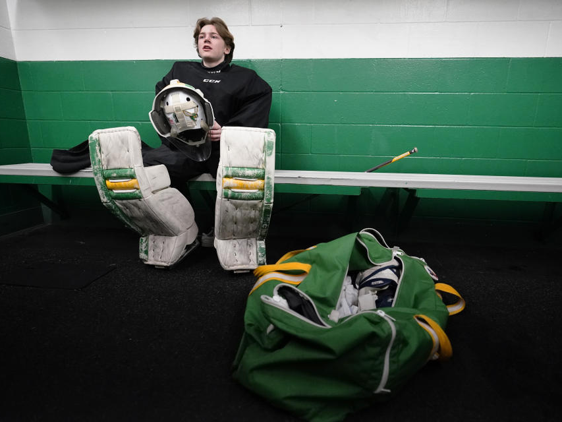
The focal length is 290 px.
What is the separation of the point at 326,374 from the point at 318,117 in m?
1.65

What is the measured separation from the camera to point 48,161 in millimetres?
2302

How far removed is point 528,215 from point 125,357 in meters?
2.48

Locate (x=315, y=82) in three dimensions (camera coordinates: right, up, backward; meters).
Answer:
(0.24, 0.85, -1.94)

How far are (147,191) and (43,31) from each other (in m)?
1.73

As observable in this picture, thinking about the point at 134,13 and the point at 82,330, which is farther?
the point at 134,13

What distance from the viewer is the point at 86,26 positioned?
206 centimetres

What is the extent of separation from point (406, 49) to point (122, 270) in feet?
6.99

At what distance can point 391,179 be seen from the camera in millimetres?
1578

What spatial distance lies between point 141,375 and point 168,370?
0.24 ft

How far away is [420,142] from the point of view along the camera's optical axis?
1.95 meters

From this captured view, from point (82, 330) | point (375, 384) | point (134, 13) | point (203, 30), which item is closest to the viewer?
point (375, 384)

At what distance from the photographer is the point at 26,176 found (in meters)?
1.83

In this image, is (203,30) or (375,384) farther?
(203,30)

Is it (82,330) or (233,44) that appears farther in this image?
(233,44)

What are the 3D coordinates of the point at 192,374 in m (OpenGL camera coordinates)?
(-0.26, -0.49, -0.88)

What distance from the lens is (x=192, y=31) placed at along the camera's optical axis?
1962mm

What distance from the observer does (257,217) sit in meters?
1.43

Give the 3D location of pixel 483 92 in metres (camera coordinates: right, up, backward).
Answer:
(1.30, 0.76, -1.83)

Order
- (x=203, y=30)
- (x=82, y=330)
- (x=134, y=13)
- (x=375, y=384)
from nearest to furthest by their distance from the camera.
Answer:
(x=375, y=384)
(x=82, y=330)
(x=203, y=30)
(x=134, y=13)

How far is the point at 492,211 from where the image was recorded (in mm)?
2007

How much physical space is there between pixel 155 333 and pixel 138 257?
80cm

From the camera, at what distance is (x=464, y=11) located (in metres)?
1.75
